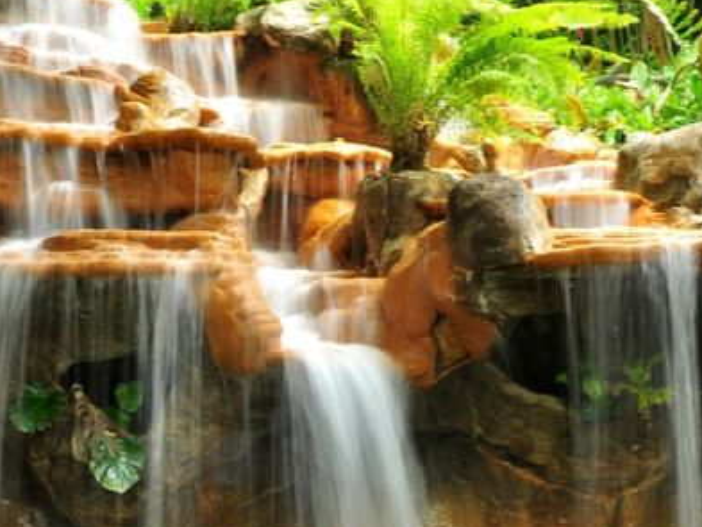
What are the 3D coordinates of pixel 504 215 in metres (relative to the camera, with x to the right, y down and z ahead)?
(0.82, -0.26, 7.13)

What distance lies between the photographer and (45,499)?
23.5 feet

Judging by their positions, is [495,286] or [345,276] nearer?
[495,286]

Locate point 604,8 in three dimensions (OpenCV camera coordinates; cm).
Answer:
(223, -225, 1171)

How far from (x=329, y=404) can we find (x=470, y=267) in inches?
42.5

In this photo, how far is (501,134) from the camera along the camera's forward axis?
10.4 m

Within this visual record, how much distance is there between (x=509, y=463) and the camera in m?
7.57

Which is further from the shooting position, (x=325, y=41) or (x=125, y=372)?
(x=325, y=41)

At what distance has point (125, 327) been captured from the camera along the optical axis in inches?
276

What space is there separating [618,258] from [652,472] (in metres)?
1.22

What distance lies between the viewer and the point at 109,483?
685 centimetres

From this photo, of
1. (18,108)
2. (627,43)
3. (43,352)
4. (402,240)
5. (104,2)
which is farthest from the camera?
(627,43)

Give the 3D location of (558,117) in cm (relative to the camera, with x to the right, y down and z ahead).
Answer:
(193, -137, 1244)

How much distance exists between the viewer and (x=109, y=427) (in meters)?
7.03

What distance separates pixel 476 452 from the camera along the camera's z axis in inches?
302

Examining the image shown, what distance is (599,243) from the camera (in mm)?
7231

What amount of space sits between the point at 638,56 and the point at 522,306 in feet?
37.7

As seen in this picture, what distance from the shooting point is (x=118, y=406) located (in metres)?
7.16

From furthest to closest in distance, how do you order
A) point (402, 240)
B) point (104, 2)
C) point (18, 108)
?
point (104, 2), point (18, 108), point (402, 240)

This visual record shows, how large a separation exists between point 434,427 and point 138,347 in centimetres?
179

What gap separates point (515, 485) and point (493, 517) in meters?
0.22

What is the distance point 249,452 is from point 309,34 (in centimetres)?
531

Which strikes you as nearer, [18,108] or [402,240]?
[402,240]
